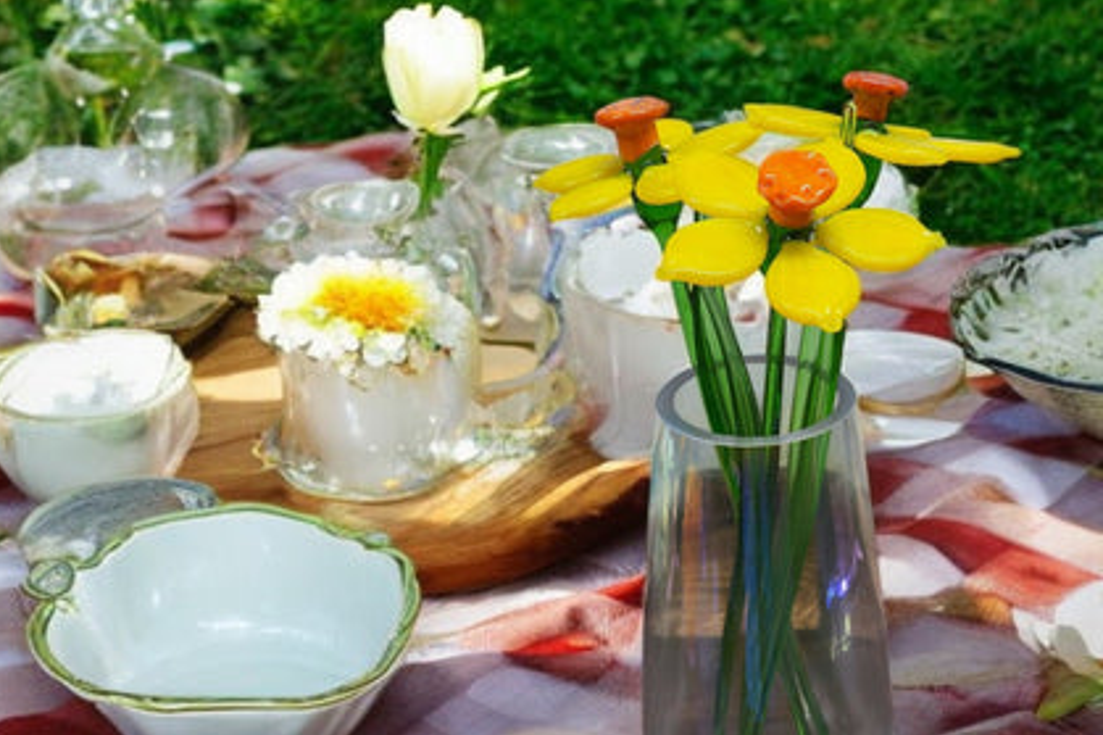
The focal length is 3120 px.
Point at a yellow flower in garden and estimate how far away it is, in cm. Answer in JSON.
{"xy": [788, 230], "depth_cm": 98.6}
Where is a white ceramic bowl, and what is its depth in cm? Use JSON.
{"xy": [227, 636], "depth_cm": 128.0}
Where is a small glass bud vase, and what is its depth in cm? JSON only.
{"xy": [369, 378], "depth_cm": 137.9}
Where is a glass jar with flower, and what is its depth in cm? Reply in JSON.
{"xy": [764, 515], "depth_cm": 103.8}
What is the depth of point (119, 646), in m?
1.265
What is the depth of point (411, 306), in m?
1.377
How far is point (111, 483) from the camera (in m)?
1.374
